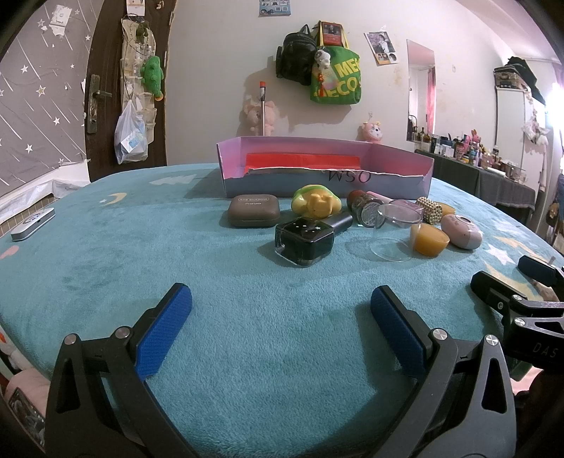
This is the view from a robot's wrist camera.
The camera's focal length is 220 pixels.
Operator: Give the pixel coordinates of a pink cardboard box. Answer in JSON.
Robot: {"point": [398, 183]}
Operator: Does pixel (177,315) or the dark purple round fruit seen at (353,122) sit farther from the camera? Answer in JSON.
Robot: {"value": null}
